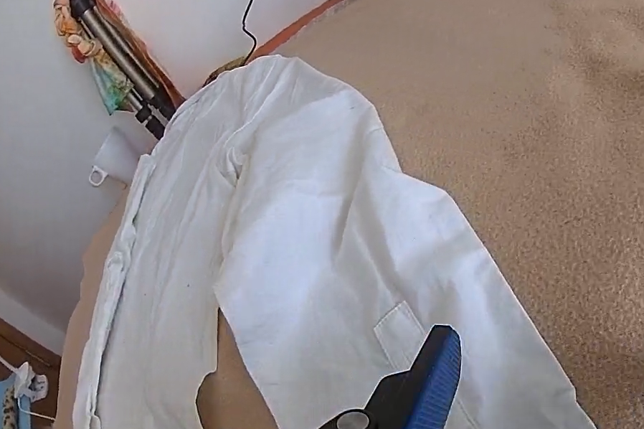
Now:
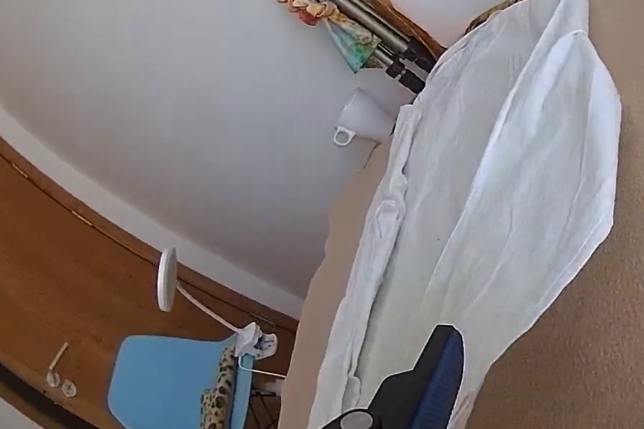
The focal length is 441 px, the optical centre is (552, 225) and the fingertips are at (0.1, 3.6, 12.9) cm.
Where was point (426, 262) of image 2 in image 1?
[141, 316]
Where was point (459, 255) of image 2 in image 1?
[163, 312]
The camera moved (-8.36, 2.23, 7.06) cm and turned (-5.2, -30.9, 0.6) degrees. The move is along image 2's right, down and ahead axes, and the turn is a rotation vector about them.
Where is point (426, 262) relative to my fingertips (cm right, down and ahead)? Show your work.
In image 1: (141, 316)
Lens distortion: too large to triangulate
Estimated depth ~ 34.2 cm
Right of the camera ~ -10.1 cm
Down from the camera ~ 3.0 cm
Offset = (right, down, depth) - fingertips = (-10.1, 3.0, 34.2) - (0.1, 3.6, 12.9) = (-10.2, -0.6, 21.3) cm
Is that point where the fingertips would close? no
